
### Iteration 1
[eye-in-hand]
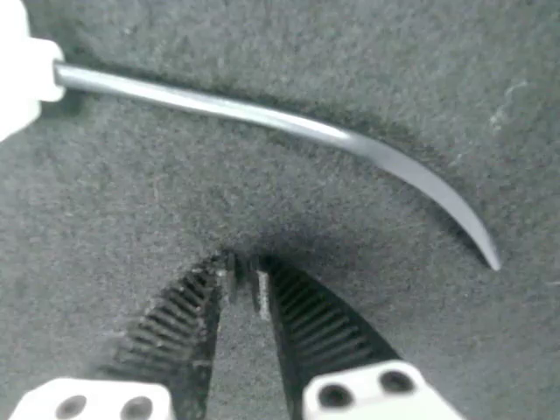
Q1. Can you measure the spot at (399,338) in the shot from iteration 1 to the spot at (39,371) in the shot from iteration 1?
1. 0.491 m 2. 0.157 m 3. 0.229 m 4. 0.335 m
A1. 2.


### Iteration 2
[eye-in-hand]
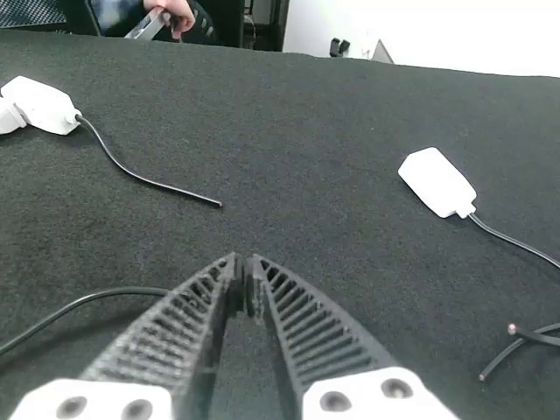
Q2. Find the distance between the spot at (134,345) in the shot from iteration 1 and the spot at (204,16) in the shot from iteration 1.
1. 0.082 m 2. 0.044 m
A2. 1.


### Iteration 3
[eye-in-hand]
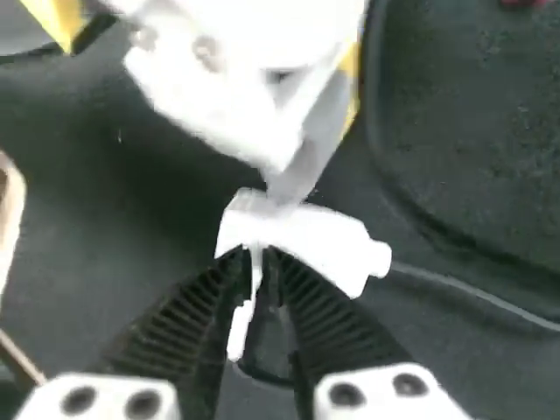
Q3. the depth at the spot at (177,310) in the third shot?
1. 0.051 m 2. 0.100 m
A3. 2.


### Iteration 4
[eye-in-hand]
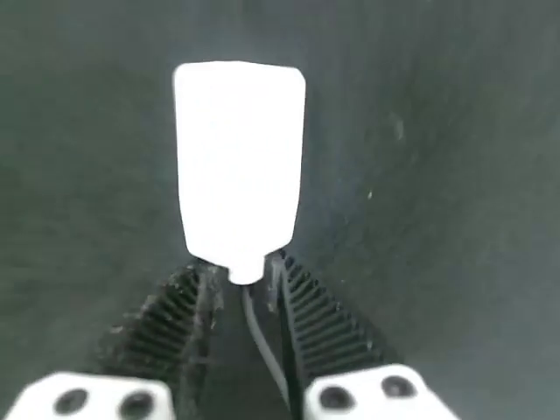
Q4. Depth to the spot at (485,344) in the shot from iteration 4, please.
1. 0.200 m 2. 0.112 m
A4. 1.

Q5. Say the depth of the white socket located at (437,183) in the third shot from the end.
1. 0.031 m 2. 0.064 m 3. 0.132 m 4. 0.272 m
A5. 4.

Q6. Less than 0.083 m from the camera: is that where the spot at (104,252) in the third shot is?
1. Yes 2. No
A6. 2.

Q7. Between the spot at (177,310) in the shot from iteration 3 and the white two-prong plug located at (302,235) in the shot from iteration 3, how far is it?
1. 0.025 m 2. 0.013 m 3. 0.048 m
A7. 3.

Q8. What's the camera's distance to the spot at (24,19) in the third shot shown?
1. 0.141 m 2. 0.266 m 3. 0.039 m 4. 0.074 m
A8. 1.

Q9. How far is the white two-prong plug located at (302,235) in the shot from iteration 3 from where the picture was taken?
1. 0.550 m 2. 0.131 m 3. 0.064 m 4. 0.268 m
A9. 2.

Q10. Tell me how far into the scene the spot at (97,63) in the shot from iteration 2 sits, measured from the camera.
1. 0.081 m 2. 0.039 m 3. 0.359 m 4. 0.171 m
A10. 3.

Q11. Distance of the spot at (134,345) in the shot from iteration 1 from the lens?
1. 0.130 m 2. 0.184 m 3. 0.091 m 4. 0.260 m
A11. 3.

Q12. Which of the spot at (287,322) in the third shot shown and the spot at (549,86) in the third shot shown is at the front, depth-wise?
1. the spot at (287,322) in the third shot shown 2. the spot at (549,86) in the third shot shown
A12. 1.

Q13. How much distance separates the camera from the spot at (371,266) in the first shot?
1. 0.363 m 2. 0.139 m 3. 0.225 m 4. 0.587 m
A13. 2.

